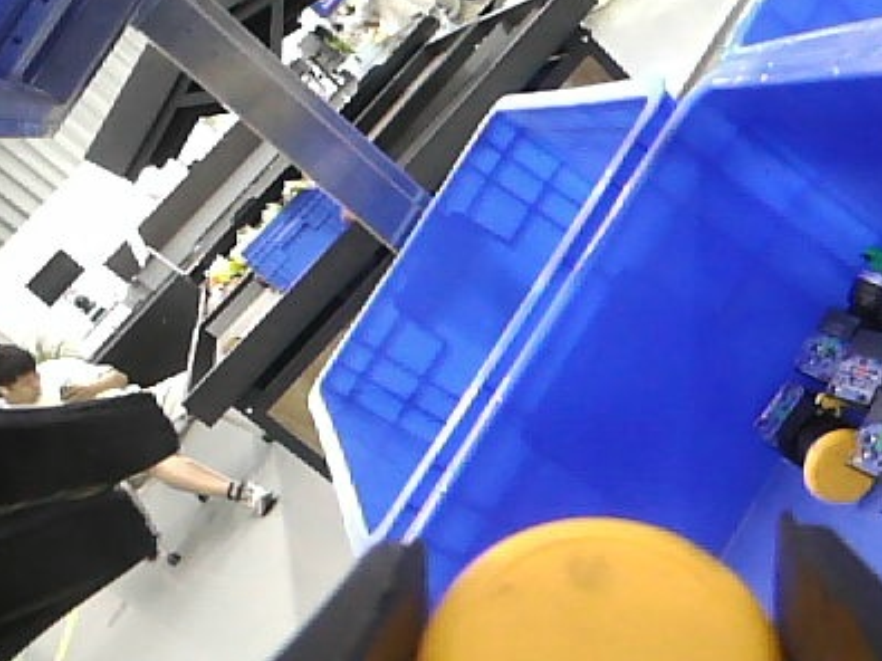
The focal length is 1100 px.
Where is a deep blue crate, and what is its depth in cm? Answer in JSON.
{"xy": [521, 208], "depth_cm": 102.1}
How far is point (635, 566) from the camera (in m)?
0.110
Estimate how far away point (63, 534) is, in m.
0.314
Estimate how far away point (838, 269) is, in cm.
60.1
